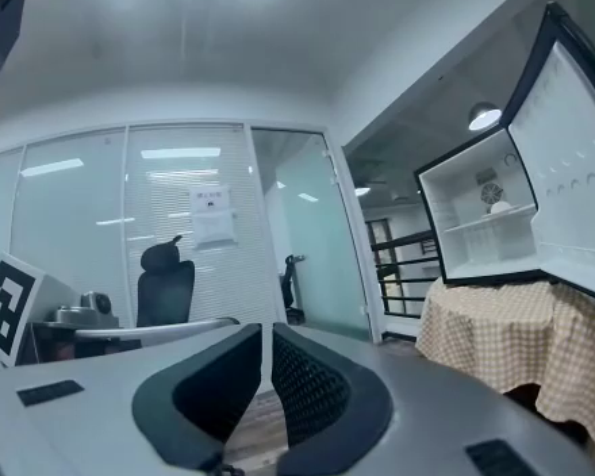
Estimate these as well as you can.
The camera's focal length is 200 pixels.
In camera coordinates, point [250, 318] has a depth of 150 cm.
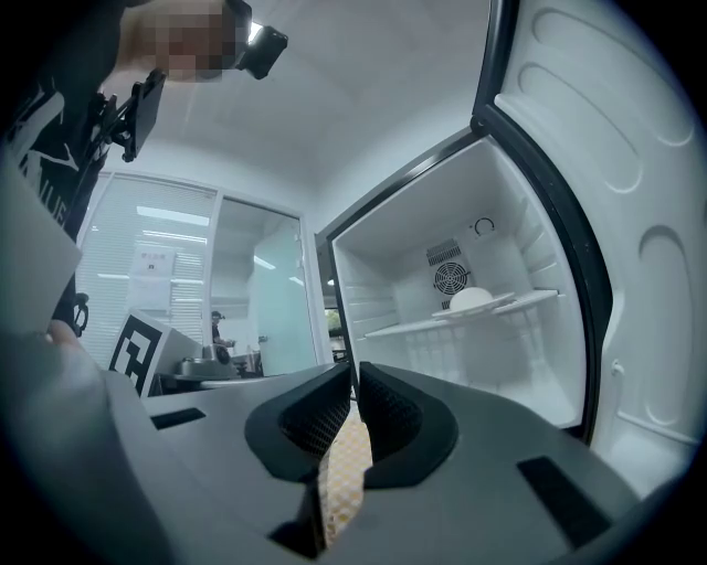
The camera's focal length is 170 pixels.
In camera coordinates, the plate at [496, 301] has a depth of 20 cm.
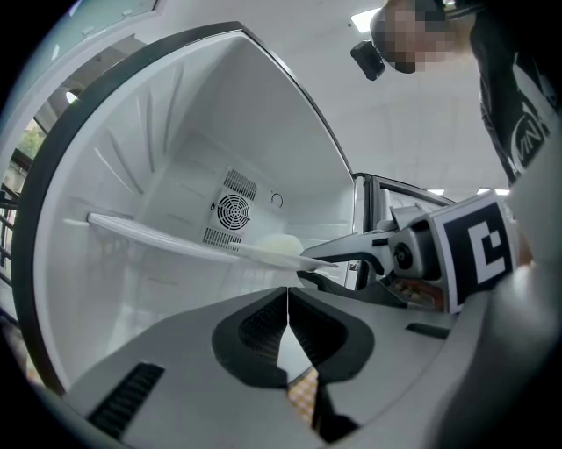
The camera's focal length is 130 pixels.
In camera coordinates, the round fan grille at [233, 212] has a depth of 29 cm.
